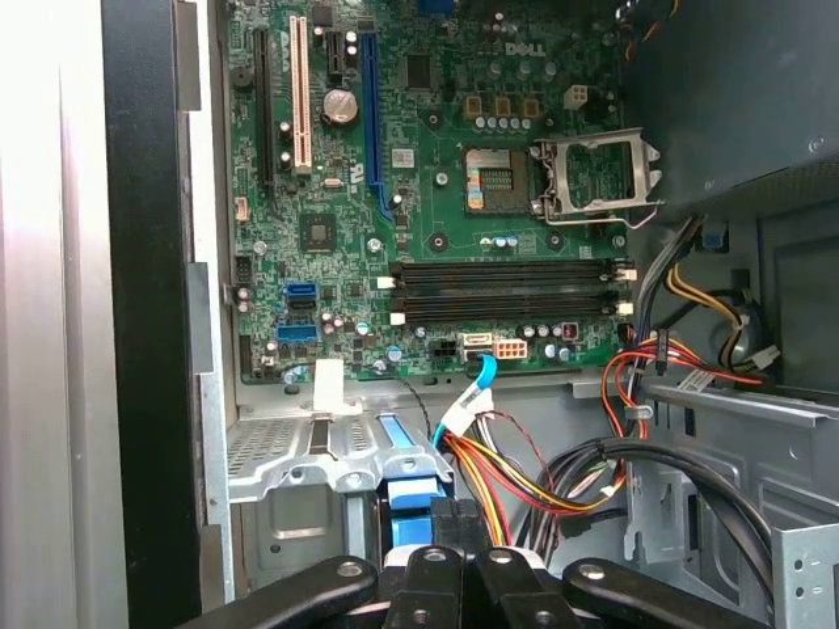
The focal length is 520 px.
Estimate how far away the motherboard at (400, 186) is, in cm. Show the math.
Actual size ≈ 19.2 cm
Endpoints: (232, 192), (556, 181)
Size in pixels = sqrt((556 - 232)^2 + (192 - 181)^2) = 324 px
Distance from the camera = focal length * actual size / size in pixels = 520 * 19.2 / 324 = 30.8 cm
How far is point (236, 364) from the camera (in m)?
0.295
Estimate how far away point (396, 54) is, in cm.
31.0
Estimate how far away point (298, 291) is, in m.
0.293
